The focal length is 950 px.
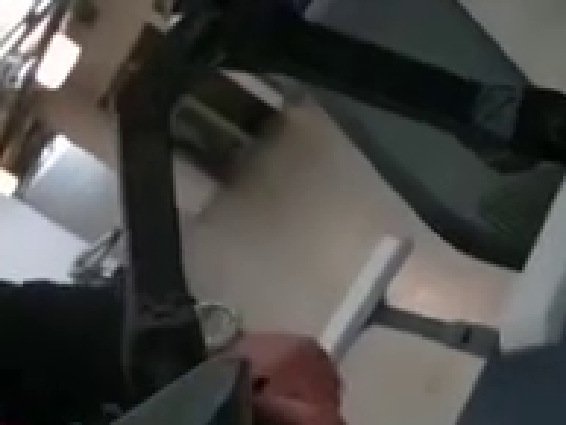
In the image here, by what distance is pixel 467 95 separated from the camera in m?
0.708

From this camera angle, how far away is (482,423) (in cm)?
139.2

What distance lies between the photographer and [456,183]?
137.3cm

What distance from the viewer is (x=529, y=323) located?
937 mm

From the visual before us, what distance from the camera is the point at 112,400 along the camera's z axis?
1.937 ft

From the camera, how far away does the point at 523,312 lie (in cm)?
95.6

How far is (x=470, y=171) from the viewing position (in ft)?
4.470
